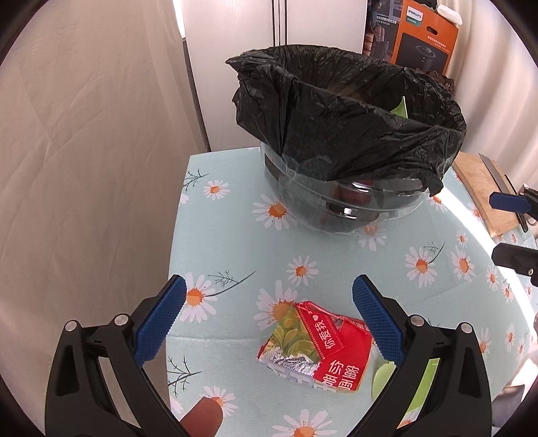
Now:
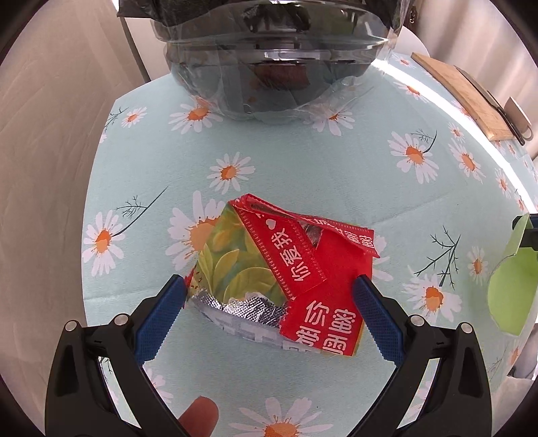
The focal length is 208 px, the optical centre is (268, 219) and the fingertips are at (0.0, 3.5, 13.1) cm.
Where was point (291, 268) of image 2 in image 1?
[324, 341]
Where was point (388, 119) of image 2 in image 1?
[410, 236]
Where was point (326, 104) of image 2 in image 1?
[371, 225]
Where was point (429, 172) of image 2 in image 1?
[428, 279]
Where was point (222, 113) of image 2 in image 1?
[298, 220]
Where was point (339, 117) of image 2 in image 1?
[377, 234]
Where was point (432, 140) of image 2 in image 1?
[438, 250]
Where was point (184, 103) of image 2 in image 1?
[265, 194]
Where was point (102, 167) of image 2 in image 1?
[188, 231]
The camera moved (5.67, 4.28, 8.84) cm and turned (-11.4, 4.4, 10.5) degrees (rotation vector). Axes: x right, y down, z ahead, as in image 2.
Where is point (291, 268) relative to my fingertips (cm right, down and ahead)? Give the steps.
In image 1: (324, 341)
Lens distortion: too large to triangulate
Depth ≈ 10.9 cm
Right of the camera = (x − centre x) × depth / focal length = (291 − 268) × 10.9 / 208 = 1.2 cm
Down from the camera = (y − centre y) × depth / focal length = (268 − 219) × 10.9 / 208 = 2.6 cm
Offset = (right, down, depth) − fingertips = (1.2, 2.6, 10.9) − (0.0, 3.5, 13.1) = (1.2, -0.9, -2.2) cm
Between the fingers? maybe
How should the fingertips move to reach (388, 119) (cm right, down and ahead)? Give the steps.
In image 1: (410, 236)
Lens distortion: too large to triangulate
Depth ≈ 17.8 cm
Right of the camera ≈ 12.9 cm
Down from the camera ≈ -10.7 cm
Offset = (right, down, depth) − fingertips = (12.9, -10.7, 17.8) − (0.0, 3.5, 13.1) = (12.9, -14.2, 4.7) cm
Between the fingers? no
